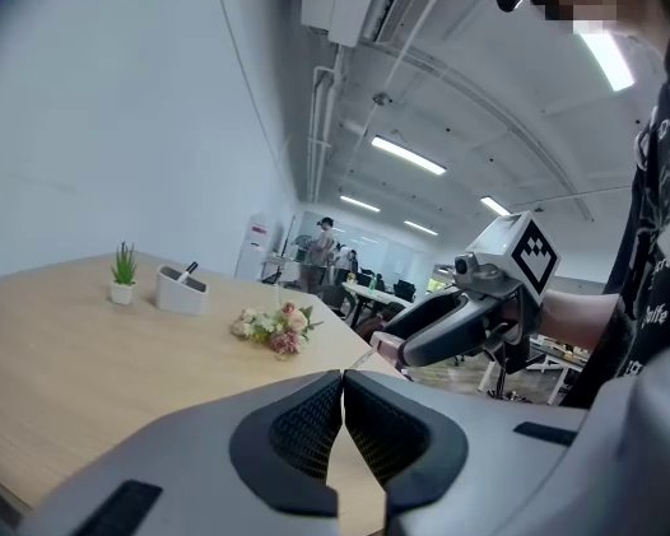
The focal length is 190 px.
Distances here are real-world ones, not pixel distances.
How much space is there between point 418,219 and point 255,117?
16.470 ft

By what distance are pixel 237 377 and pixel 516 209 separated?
606.3cm

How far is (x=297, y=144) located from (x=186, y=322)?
4.182 m

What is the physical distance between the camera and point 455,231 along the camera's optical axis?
5348 millimetres

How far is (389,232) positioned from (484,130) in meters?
3.335

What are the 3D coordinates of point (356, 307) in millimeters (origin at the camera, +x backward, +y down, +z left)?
(-2562, 539, -284)

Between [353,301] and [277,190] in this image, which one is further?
[277,190]

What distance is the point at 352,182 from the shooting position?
5565 mm

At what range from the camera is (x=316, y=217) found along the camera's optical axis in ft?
17.108

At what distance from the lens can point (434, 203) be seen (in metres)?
5.227

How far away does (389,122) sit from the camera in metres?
3.043

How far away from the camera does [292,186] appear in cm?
466.6

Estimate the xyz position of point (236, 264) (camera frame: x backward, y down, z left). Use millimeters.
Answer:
(-2542, -60, 1384)

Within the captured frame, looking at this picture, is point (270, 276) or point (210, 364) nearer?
point (210, 364)

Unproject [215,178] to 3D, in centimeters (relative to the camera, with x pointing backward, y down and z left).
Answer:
(-139.9, -75.2, 99.7)

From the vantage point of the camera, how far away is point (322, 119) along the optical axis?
235.7 cm

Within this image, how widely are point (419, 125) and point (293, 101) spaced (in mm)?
2181

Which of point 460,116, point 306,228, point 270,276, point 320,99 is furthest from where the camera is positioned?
point 306,228

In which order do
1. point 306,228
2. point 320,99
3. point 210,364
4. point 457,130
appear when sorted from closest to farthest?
point 210,364 → point 320,99 → point 457,130 → point 306,228

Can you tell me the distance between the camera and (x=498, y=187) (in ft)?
11.099

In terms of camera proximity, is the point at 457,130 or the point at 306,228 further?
the point at 306,228

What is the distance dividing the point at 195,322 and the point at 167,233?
3.468 feet

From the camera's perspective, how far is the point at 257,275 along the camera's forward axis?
284.4 cm
